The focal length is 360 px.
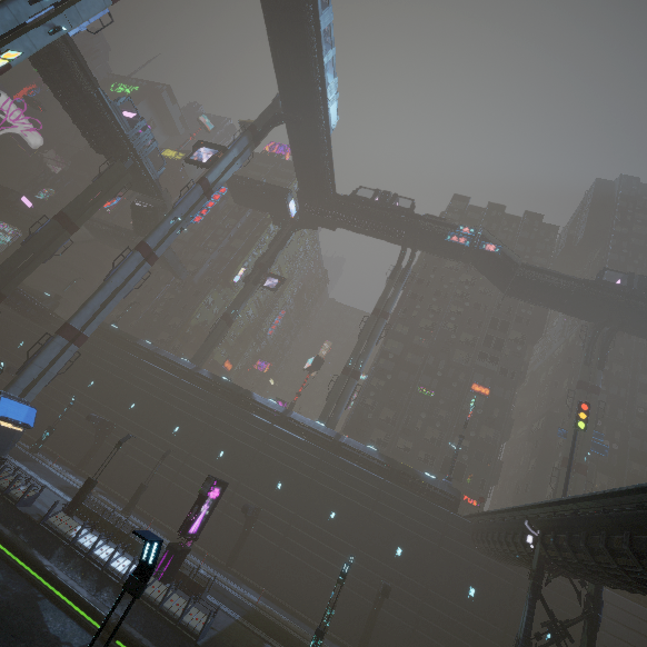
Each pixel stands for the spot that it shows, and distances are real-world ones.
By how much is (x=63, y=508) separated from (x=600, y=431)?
5130 centimetres

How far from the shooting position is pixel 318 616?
2725 cm

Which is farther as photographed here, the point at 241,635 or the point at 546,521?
the point at 241,635

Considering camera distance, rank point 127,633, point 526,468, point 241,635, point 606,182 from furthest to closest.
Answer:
point 606,182 > point 526,468 > point 241,635 > point 127,633

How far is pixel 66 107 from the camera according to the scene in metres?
36.4

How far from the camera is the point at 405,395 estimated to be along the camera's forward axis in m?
47.1

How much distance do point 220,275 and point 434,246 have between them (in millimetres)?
35170

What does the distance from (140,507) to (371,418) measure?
2623 centimetres

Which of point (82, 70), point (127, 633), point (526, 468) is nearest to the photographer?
point (127, 633)

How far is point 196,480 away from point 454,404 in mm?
31757

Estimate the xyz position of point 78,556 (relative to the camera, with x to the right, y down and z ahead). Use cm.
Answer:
(-1251, 1193, 1815)

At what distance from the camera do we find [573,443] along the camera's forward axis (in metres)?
24.9

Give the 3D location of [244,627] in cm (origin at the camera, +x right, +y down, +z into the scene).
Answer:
(-448, 1725, 1973)

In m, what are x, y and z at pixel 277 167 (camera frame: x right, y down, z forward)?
(-9.36, -31.96, 74.41)

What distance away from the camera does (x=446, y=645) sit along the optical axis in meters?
25.3

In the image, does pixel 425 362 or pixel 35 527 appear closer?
pixel 35 527

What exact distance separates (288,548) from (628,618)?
2596 centimetres

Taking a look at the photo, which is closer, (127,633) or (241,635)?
(127,633)

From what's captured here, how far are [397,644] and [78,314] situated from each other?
35.1 m

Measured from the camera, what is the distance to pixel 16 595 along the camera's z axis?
48.4 ft

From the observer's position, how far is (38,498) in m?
22.6

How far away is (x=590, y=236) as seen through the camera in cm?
5668

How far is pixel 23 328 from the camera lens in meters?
45.2
